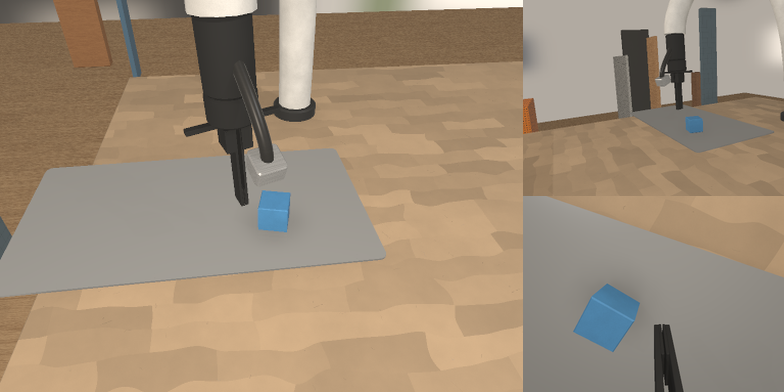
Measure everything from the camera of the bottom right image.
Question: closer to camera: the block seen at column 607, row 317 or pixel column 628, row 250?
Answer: the block seen at column 607, row 317

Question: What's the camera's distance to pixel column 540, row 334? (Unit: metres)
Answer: about 0.183 m

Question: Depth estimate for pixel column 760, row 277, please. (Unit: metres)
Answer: about 0.151 m

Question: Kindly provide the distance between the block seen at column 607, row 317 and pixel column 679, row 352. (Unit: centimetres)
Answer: about 11.0 cm

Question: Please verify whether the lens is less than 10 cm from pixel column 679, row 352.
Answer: no

